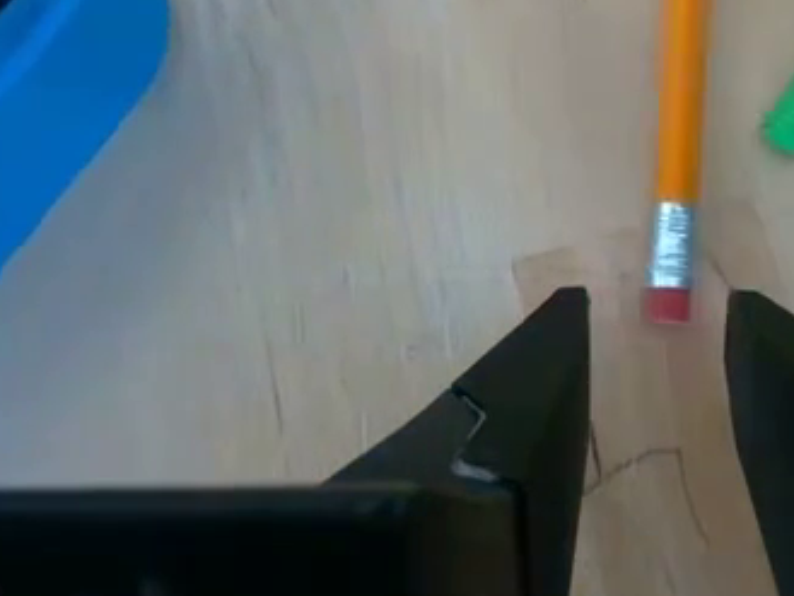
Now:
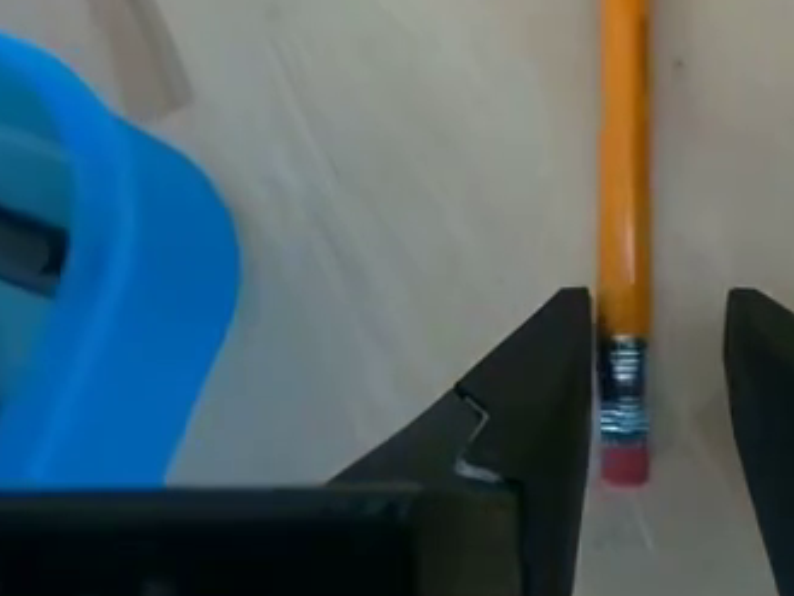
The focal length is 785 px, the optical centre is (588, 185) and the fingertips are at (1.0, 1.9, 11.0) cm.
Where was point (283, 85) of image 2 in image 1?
out of view
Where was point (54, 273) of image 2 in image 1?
out of view
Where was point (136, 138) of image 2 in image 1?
out of view
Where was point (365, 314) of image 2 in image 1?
[264, 124]
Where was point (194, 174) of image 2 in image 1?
out of view
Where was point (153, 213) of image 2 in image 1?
out of view
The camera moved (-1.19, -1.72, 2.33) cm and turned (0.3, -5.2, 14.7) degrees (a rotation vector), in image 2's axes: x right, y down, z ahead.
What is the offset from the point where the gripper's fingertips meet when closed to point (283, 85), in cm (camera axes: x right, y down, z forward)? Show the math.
In image 1: out of view, so can't triangulate
Estimated depth ≈ 13.3 cm
Right of the camera = (x - centre x) · depth / focal length = (283 - 588) · 13.3 / 785 = -5.2 cm
Down from the camera = (y - centre y) · depth / focal length = (85 - 185) · 13.3 / 785 = -1.7 cm
From the fingertips = (right, down, depth) - fingertips = (-5.2, -1.7, 13.3) - (1.0, 1.9, 11.0) = (-6.2, -3.6, 2.3) cm
Is that point where the fingertips would close? no
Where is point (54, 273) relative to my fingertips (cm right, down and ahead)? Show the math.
In image 1: out of view, so can't triangulate
Estimated depth ≈ 11.6 cm
Right of the camera = (x - centre x) · depth / focal length = (54 - 588) · 11.6 / 785 = -7.9 cm
Down from the camera = (y - centre y) · depth / focal length = (273 - 185) · 11.6 / 785 = 1.3 cm
From the fingertips = (right, down, depth) - fingertips = (-7.9, 1.3, 11.6) - (1.0, 1.9, 11.0) = (-8.9, -0.6, 0.6) cm
Is that point where the fingertips would close? no
